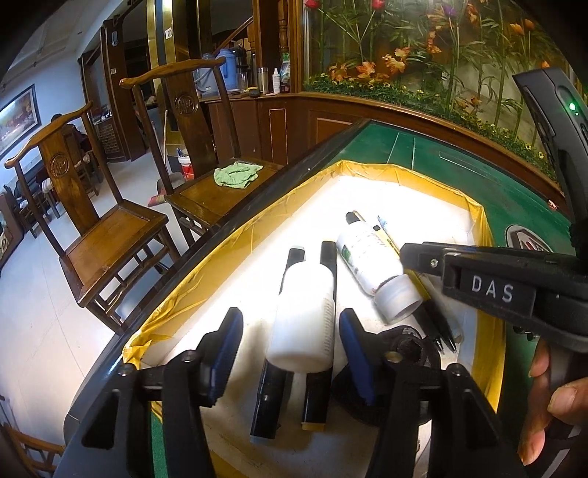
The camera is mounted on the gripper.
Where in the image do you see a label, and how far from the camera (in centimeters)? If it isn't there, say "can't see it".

(368, 254), 15.1 centimeters

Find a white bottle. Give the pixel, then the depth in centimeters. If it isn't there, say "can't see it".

(305, 316), 10.9 centimeters

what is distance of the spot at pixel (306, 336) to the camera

About 10.2 centimeters

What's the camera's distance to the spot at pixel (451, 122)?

About 83.0 centimeters

